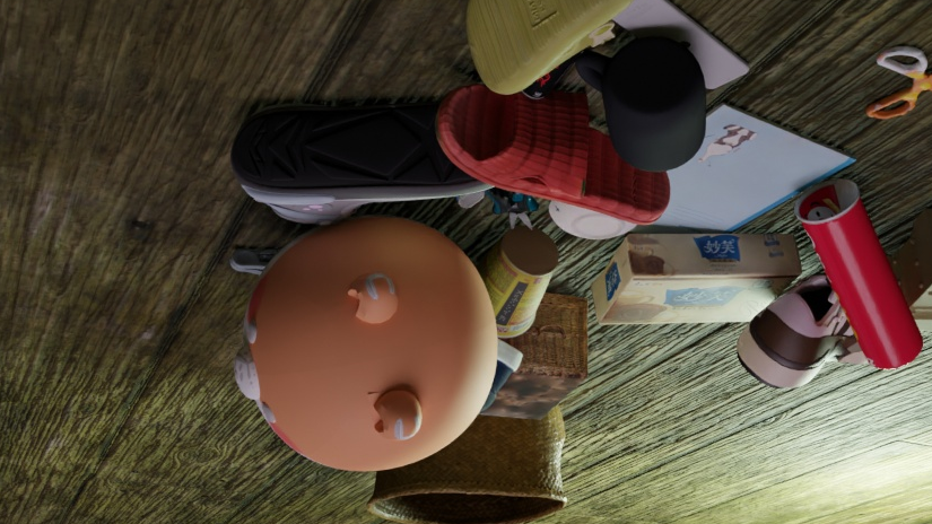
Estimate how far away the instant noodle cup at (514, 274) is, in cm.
118.3
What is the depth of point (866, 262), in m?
1.09
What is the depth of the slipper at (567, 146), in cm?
91.9
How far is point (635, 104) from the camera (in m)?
0.83
